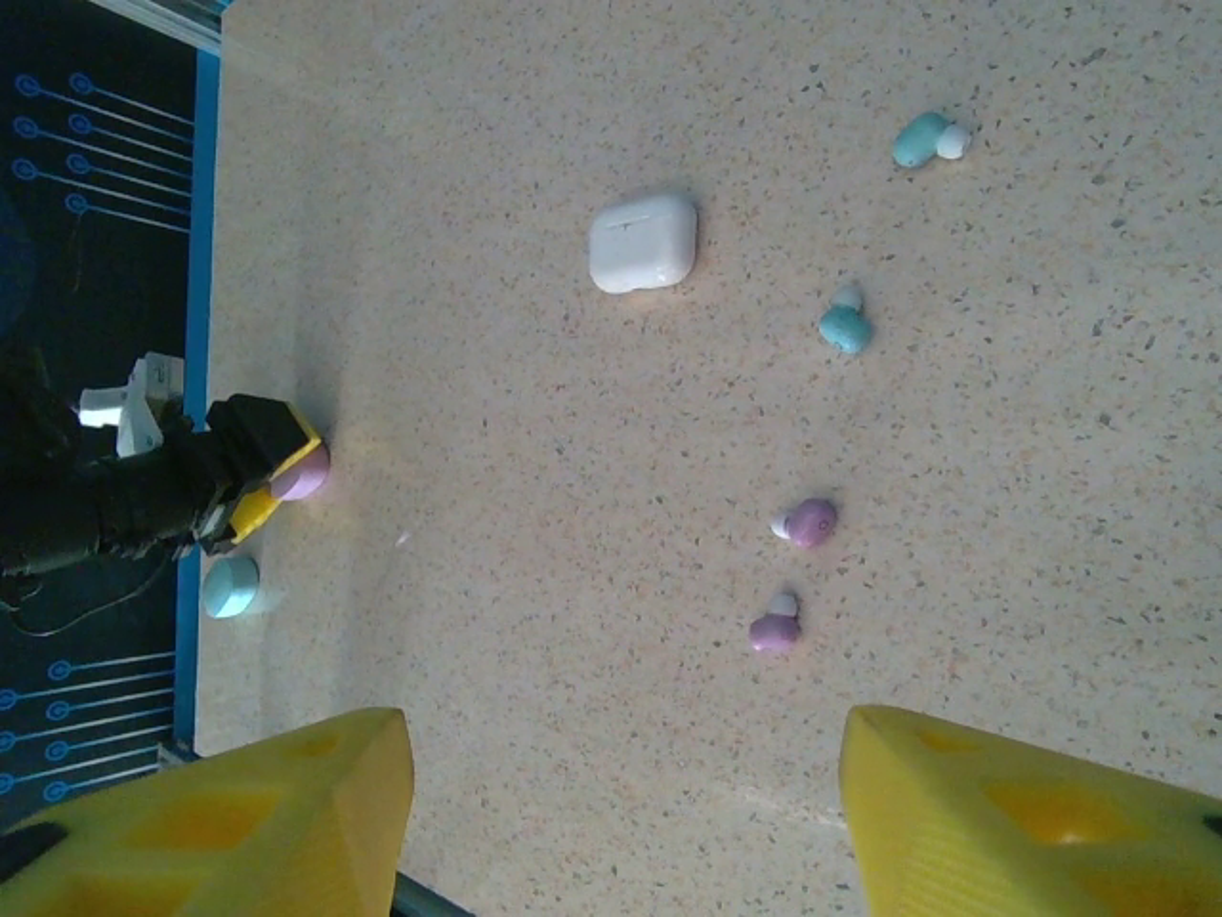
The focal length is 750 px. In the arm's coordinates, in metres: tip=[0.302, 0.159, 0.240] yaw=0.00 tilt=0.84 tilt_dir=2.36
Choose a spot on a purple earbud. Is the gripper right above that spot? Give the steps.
Purple earbud: at (810, 520)
Spot straight below the gripper: (1011, 601)
Gap right in the picture ≈ -0.072 m
Gap up in the picture ≈ 0.031 m
Picture right, in the arm's axes = (cos(yaw), sin(yaw)) = (cos(0.00), sin(0.00)) = (1.000, 0.000)
Picture up, in the arm's axes = (-sin(yaw), cos(yaw)) = (0.000, 1.000)
Move = gap right × picture right + gap up × picture up = -0.072 × (1.000, 0.000) + 0.031 × (0.000, 1.000) = (-0.072, 0.031) m
New position = tip + move = (0.302, 0.159) + (-0.072, 0.031) = (0.230, 0.190) m
Length of the move = √((-0.072)² + 0.031²) = 0.078 m
Lined up (within 0.02 m)? 0.078 ≥ 0.02, so no
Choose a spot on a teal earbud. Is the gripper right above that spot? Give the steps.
Teal earbud: at (928, 138)
Spot straight below the gripper: (1011, 601)
Gap right in the picture ≈ -0.016 m
Gap up in the picture ≈ 0.175 m
Picture right, in the arm's axes = (cos(yaw), sin(yaw)) = (cos(0.00), sin(0.00)) = (1.000, 0.000)
Picture up, in the arm's axes = (-sin(yaw), cos(yaw)) = (0.000, 1.000)
Move = gap right × picture right + gap up × picture up = -0.016 × (1.000, 0.000) + 0.175 × (0.000, 1.000) = (-0.016, 0.175) m
New position = tip + move = (0.302, 0.159) + (-0.016, 0.175) = (0.286, 0.334) m
Length of the move = √((-0.016)² + 0.175²) = 0.176 m
Lined up (within 0.02 m)? 0.176 ≥ 0.02, so no
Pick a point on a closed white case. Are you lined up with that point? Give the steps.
Closed white case: at (642, 243)
Spot straight below the gripper: (1011, 601)
Gap right in the picture ≈ -0.146 m
Gap up in the picture ≈ 0.164 m
Picture right, in the arm's axes = (cos(yaw), sin(yaw)) = (cos(0.00), sin(0.00)) = (1.000, 0.000)
Picture up, in the arm's axes = (-sin(yaw), cos(yaw)) = (0.000, 1.000)
Move = gap right × picture right + gap up × picture up = -0.146 × (1.000, 0.000) + 0.164 × (0.000, 1.000) = (-0.146, 0.164) m
New position = tip + move = (0.302, 0.159) + (-0.146, 0.164) = (0.156, 0.323) m
Length of the move = √((-0.146)² + 0.164²) = 0.220 m
Lined up (within 0.02 m)? 0.220 ≥ 0.02, so no
